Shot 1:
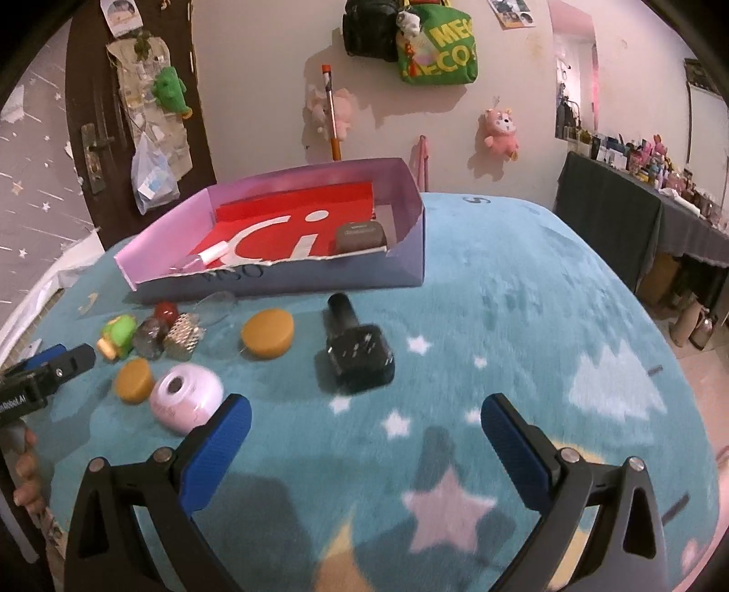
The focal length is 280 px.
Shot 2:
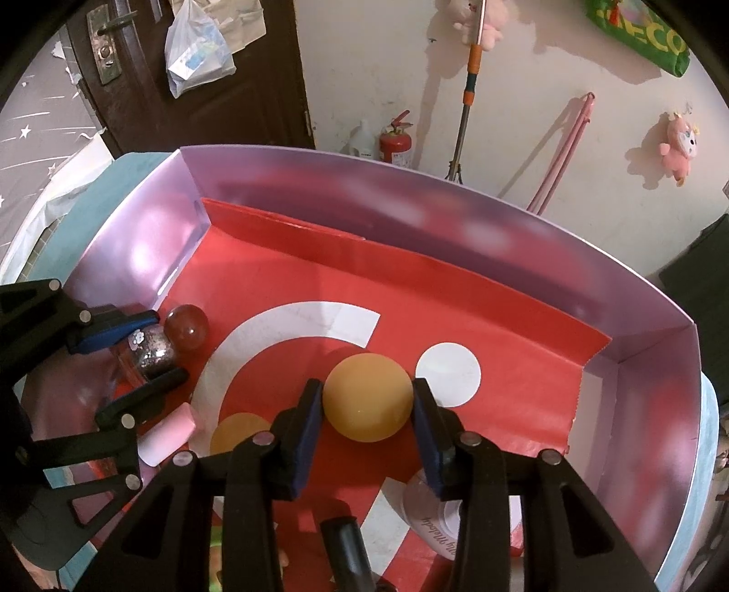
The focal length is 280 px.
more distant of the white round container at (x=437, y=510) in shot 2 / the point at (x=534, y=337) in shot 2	the point at (x=534, y=337) in shot 2
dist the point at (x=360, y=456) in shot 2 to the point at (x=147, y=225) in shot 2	7 inches
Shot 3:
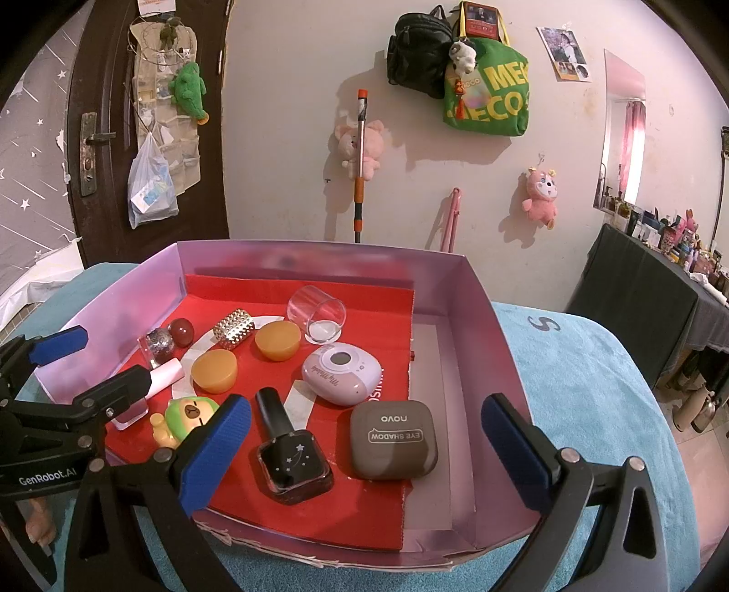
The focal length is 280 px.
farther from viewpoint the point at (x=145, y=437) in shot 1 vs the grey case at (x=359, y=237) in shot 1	the grey case at (x=359, y=237) in shot 1
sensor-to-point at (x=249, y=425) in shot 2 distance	4 inches
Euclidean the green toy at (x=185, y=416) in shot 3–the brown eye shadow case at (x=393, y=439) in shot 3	5 inches
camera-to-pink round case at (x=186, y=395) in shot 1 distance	5 inches
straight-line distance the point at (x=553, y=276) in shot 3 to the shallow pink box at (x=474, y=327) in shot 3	50 inches
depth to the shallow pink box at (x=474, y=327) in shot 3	8 inches
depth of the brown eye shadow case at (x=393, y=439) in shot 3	5 inches
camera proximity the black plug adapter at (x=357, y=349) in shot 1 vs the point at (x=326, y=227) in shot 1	the black plug adapter at (x=357, y=349) in shot 1
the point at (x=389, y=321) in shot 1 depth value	8 inches
